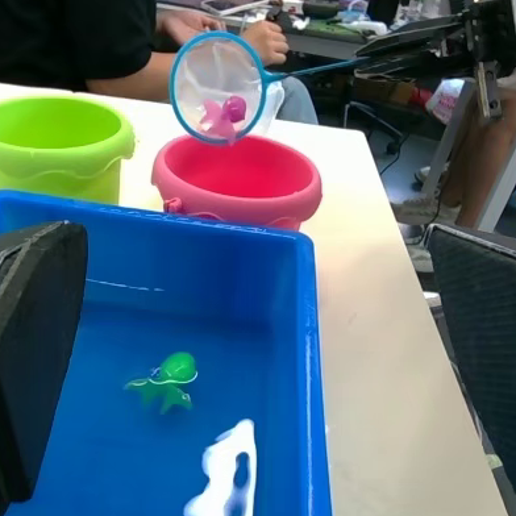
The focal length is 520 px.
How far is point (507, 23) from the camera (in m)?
0.340
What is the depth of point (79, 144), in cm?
40.9
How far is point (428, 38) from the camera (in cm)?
36.9
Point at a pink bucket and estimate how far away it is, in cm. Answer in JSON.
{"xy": [258, 182], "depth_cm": 38.8}
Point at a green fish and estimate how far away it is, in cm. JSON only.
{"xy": [175, 371], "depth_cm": 27.2}
